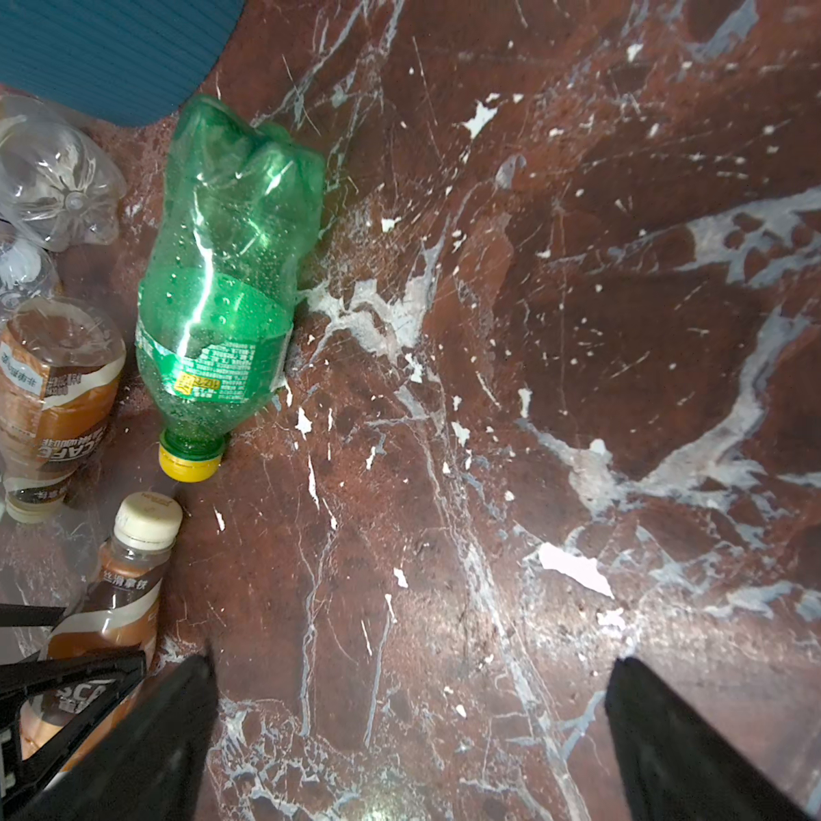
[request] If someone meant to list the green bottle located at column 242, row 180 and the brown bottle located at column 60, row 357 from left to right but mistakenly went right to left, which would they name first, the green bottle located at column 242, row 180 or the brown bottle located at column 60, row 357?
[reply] The green bottle.
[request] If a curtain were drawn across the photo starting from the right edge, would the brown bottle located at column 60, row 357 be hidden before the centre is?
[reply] No.
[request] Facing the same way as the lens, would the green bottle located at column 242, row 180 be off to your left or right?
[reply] Left.
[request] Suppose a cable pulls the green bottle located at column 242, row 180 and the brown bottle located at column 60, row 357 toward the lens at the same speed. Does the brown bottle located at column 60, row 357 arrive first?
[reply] No.
